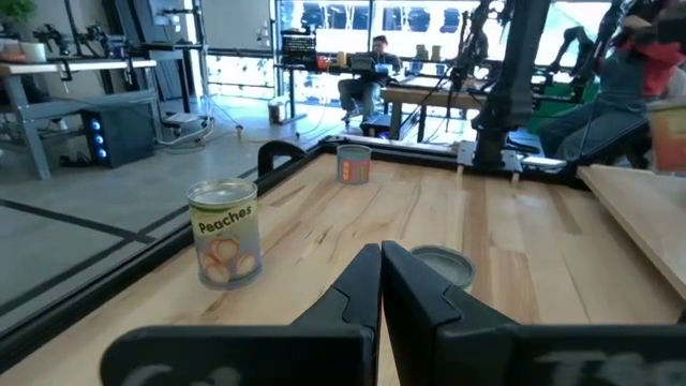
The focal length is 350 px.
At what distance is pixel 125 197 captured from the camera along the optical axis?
2.508 meters

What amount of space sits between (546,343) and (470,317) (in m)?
0.026

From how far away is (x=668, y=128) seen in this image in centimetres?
54.3

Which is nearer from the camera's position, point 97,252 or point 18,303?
point 18,303

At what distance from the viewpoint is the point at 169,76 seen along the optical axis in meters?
4.196

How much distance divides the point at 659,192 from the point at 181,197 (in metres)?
2.626

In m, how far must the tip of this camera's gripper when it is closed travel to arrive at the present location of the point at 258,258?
0.294

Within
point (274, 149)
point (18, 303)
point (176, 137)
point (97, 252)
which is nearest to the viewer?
point (274, 149)

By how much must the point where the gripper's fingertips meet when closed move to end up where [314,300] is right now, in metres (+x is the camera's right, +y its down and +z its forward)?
(-0.043, 0.087, 0.244)

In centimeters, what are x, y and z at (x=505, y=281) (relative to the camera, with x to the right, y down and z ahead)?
(18.1, 9.7, 39.4)

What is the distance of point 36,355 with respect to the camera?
27.9cm

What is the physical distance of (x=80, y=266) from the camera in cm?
175.4

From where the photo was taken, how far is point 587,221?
1.768ft

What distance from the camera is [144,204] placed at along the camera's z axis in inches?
95.49

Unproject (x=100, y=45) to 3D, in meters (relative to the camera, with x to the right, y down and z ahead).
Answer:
(-2.318, -1.420, 3.232)

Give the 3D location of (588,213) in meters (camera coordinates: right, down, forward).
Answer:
(0.397, 0.029, 0.564)

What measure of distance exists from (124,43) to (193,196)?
12.887 feet

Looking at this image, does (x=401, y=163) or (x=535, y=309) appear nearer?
(x=535, y=309)

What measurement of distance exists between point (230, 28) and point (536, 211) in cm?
457.1

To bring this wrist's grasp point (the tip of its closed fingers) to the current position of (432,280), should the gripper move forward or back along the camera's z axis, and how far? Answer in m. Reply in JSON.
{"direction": "back", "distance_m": 0.032}

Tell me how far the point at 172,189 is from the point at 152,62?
156.3cm

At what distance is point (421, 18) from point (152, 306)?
159.88 inches

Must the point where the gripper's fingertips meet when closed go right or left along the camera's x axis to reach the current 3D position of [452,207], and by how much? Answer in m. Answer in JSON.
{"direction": "right", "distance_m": 0.165}

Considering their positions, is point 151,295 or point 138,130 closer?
point 151,295

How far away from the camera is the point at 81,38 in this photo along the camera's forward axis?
3.140 m

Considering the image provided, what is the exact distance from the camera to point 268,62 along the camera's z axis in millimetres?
4462

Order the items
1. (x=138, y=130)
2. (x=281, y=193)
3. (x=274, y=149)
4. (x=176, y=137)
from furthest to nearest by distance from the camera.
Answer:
(x=176, y=137), (x=138, y=130), (x=274, y=149), (x=281, y=193)
